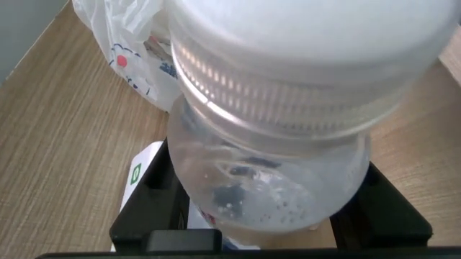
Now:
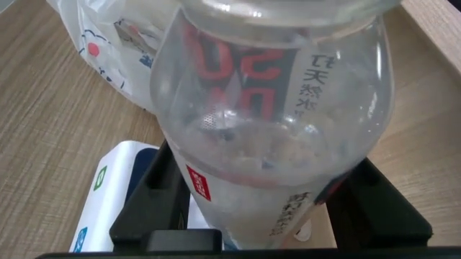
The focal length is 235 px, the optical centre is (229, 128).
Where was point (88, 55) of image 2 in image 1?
[117, 65]
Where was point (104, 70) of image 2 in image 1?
[131, 78]
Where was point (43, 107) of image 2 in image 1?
[84, 114]
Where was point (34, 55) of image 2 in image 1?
[73, 68]
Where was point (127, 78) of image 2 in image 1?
[152, 86]
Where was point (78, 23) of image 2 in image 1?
[107, 37]
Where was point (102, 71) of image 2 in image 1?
[129, 79]
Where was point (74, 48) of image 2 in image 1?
[104, 60]
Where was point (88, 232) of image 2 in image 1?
hidden
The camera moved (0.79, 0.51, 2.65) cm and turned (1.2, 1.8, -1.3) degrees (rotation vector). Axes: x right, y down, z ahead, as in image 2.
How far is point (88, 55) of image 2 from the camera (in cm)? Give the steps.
Match in image 1: (117, 65)
Lens distortion: small
With the camera's turn undone = (117, 65) rotated by (-1.2, -1.8, 1.3) degrees = (110, 67)
Shift in x = 110 − 88 = 22 px
Pixels from centre = 110 − 229 = -119 px
Depth = (focal length × move right − pixels from centre × move ahead) ÷ shift = (235 × 0.79 − (-119) × 2.65) ÷ 22 = (185.65 − (-315.35)) ÷ 22 = 501 ÷ 22 = 22.8 cm
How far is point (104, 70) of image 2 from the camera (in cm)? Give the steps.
Match in image 1: (131, 78)
Lens distortion: small
With the camera's turn undone = (131, 78) rotated by (-1.2, -1.8, 1.3) degrees = (124, 80)
Shift in x = 124 − 104 = 20 px
Pixels from centre = 124 − 229 = -105 px
Depth = (focal length × move right − pixels from centre × move ahead) ÷ shift = (235 × 0.79 − (-105) × 2.65) ÷ 20 = (185.65 − (-278.25)) ÷ 20 = 463.9 ÷ 20 = 23.2 cm
